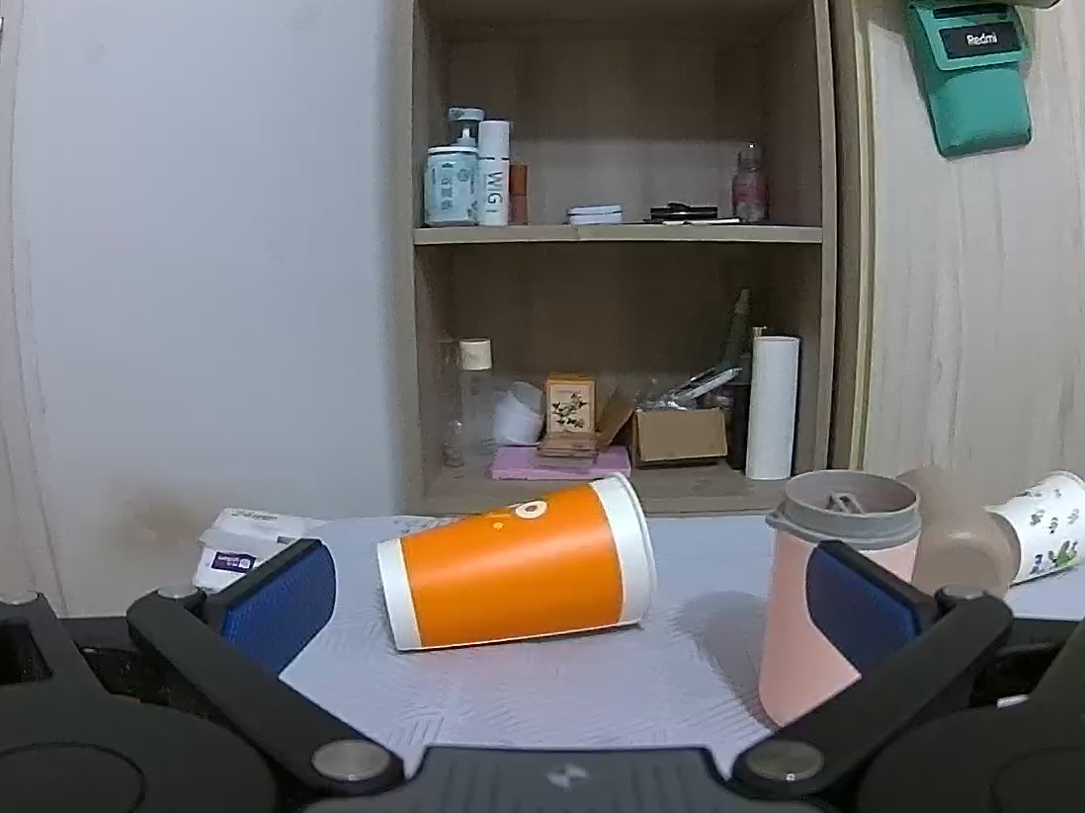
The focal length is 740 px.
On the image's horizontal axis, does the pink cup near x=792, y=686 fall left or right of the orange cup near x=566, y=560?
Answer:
right
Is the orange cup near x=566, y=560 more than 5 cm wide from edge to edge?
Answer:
yes
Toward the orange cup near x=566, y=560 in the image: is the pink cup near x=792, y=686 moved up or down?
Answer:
up
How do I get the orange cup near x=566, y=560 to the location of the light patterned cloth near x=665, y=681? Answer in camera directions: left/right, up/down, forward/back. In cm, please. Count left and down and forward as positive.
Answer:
[-4.9, +5.9, -1.8]
